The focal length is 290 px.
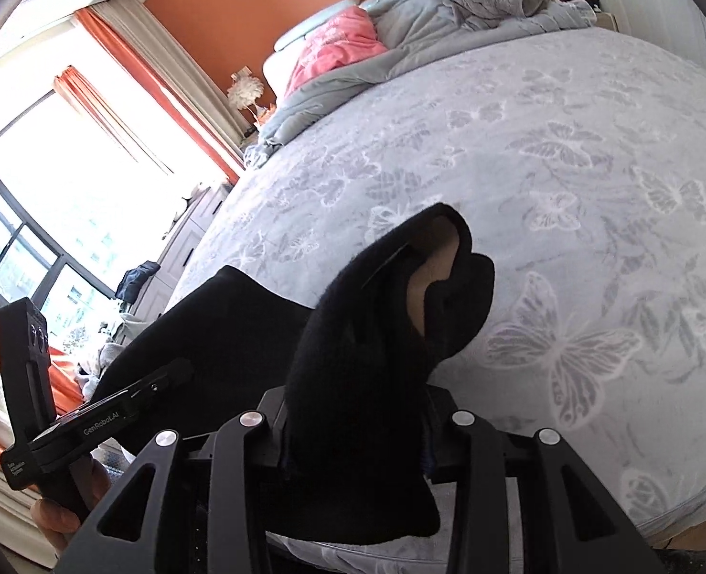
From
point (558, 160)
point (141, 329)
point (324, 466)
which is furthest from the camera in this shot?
point (141, 329)

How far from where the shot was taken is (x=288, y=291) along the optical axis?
1.383 ft

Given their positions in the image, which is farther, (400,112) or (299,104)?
(299,104)

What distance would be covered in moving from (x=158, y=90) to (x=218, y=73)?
2.143ft

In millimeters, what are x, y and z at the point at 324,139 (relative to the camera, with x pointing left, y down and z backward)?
(88, -441, -802)

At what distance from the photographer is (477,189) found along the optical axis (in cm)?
33.6

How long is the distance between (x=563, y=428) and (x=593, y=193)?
25.0 cm

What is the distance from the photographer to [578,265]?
8.29 inches

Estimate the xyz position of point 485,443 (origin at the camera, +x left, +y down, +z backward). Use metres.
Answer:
(-0.034, 0.041, -0.063)

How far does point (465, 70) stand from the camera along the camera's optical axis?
64.3 cm

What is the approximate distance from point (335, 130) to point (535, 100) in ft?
1.936

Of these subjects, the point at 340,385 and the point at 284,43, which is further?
the point at 284,43

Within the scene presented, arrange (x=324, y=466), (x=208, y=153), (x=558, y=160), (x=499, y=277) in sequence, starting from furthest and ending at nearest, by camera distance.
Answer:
(x=208, y=153)
(x=558, y=160)
(x=499, y=277)
(x=324, y=466)

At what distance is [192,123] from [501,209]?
6.750ft

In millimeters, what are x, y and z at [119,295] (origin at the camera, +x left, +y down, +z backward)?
(1409, 50, -1366)

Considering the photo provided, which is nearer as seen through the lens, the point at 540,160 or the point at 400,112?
the point at 540,160

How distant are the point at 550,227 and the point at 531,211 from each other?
3.5cm

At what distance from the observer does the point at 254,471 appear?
2.38 inches

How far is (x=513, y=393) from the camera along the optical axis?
0.190 meters

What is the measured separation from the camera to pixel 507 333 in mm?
221

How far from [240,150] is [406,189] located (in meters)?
1.959

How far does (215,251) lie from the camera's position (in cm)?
71.1

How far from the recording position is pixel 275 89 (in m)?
1.584
